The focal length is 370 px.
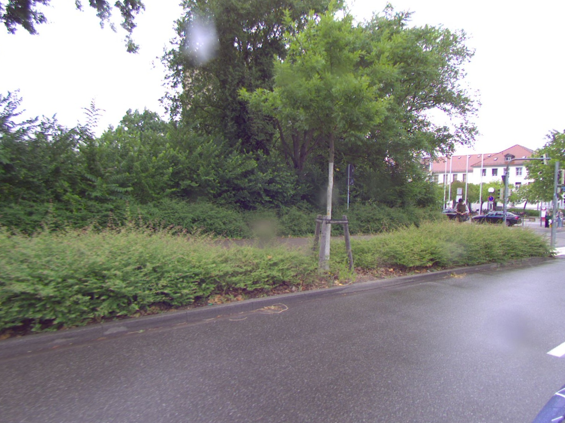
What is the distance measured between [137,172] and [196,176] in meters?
2.34

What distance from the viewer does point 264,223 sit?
528 inches

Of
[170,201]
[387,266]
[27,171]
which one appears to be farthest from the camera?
[170,201]

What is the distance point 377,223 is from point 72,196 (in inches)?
492

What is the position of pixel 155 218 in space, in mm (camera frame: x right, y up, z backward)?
(-3748, -211, -10820)

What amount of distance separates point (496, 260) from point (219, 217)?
8.26m

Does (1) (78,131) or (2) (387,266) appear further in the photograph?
(1) (78,131)

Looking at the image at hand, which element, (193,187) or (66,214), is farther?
(193,187)

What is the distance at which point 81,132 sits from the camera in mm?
11050

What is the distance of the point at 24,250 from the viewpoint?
4001mm

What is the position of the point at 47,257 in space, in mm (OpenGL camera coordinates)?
(-2815, -529, -4365)

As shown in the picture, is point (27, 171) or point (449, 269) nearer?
point (449, 269)

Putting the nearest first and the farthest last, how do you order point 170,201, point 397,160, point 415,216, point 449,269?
point 449,269 → point 170,201 → point 415,216 → point 397,160

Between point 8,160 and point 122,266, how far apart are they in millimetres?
6309

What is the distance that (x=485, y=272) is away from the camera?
367 inches

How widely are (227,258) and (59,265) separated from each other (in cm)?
268

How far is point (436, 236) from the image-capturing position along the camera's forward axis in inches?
386

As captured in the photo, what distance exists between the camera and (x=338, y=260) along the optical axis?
23.3ft

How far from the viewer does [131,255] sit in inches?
188

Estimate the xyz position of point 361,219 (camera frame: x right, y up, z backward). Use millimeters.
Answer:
(3534, -350, -16819)

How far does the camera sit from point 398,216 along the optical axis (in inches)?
729

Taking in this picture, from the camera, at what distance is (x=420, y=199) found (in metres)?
23.2

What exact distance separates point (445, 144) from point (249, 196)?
76.1 feet
